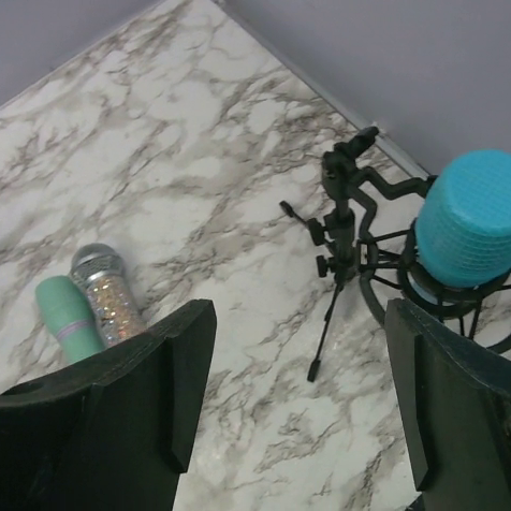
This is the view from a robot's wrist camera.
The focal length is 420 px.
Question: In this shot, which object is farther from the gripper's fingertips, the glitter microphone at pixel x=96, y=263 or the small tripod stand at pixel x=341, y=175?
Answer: the glitter microphone

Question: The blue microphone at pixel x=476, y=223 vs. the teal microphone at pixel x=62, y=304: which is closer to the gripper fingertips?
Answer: the blue microphone

